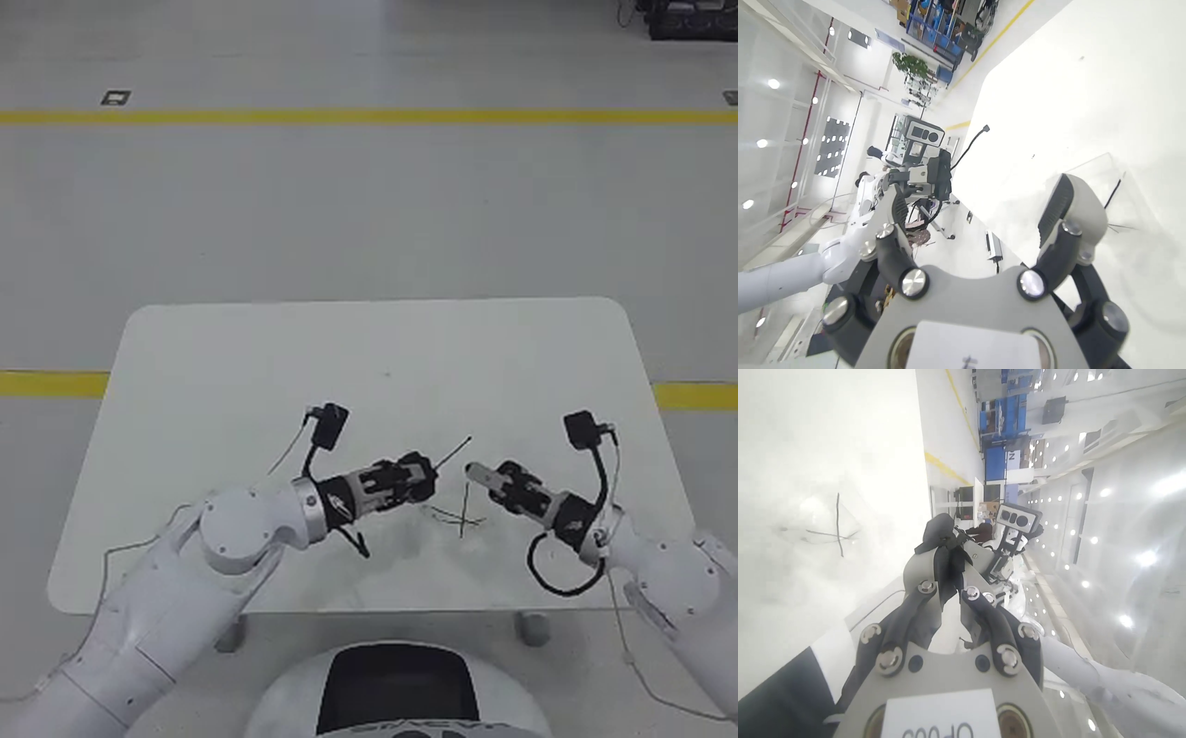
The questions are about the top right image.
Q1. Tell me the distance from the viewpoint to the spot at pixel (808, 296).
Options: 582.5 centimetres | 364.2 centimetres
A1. 364.2 centimetres

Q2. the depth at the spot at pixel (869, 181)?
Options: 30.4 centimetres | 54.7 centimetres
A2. 30.4 centimetres

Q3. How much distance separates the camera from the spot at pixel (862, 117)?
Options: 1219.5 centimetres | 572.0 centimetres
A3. 572.0 centimetres

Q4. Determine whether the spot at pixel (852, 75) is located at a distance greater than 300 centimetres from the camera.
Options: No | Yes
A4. Yes

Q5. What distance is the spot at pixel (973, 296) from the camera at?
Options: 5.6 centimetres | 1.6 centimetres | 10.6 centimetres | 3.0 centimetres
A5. 5.6 centimetres

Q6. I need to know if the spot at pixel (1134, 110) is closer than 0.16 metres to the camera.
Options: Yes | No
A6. No

